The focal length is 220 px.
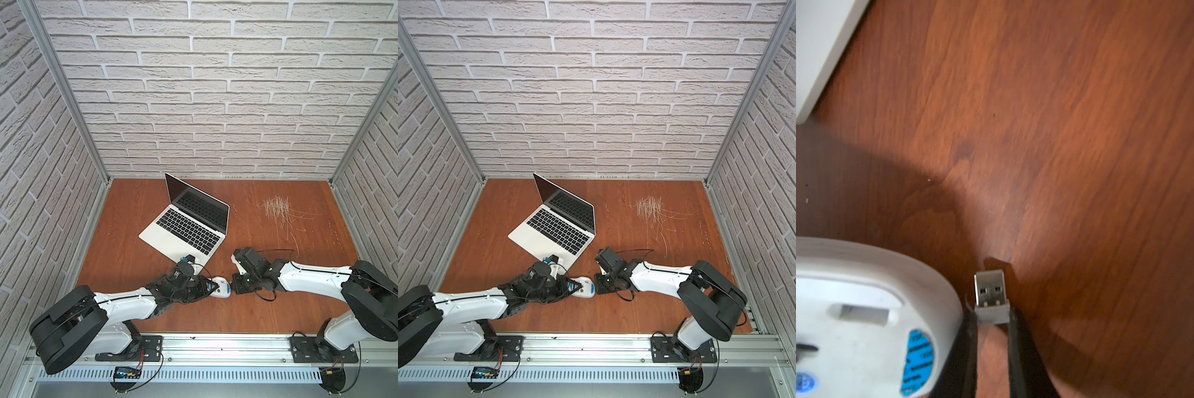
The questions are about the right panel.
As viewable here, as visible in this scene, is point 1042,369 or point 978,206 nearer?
point 1042,369

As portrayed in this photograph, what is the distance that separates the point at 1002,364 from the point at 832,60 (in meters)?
0.159

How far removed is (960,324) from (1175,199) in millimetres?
82

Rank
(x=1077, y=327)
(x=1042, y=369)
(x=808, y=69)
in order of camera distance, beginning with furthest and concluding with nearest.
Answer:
(x=808, y=69)
(x=1077, y=327)
(x=1042, y=369)

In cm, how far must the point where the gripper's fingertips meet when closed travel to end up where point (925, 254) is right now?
4.6

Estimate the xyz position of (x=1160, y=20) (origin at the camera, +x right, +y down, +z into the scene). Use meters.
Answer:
(0.047, -0.047, 0.062)

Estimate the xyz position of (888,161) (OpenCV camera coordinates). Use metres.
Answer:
(-0.053, -0.018, 0.111)

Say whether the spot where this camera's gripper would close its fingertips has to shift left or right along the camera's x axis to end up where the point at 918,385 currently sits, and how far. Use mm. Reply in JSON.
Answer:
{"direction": "left", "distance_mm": 29}

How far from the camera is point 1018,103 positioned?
0.267 ft

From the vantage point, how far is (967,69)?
0.087 metres

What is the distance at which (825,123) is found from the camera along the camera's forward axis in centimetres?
12.5

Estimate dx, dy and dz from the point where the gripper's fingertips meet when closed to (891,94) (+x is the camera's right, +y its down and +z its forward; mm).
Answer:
(-50, -95, 8)

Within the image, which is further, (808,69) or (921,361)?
(808,69)

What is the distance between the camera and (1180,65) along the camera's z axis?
0.203ft

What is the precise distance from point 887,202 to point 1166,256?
0.121 metres

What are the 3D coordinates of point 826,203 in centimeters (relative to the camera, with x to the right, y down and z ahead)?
(-10.3, 0.2, 13.7)

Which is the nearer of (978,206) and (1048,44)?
(1048,44)

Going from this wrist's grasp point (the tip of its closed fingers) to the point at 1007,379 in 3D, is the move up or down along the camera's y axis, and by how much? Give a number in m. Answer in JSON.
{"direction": "down", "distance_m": 0.028}

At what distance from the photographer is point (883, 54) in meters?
0.102

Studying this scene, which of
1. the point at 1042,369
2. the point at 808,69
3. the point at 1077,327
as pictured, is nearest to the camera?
the point at 1042,369

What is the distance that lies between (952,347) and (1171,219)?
0.079 metres

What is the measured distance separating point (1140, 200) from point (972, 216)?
0.206ft

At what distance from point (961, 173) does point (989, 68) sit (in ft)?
0.131

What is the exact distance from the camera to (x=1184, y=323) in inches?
2.85

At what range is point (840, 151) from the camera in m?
0.124

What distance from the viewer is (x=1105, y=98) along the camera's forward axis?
7.0 cm

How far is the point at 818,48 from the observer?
11.1 cm
